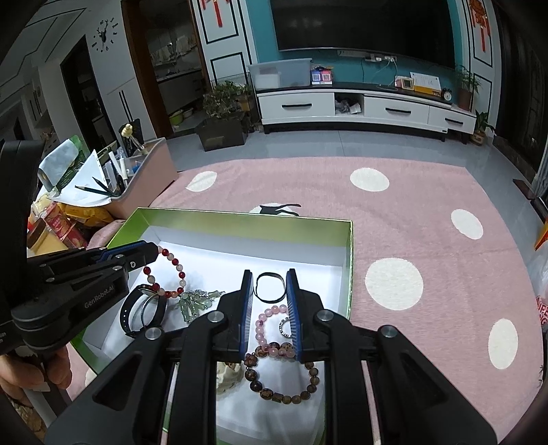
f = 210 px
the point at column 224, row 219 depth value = 0.221 metres.
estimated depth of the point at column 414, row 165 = 0.347 metres.
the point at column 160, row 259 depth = 0.279 metres.
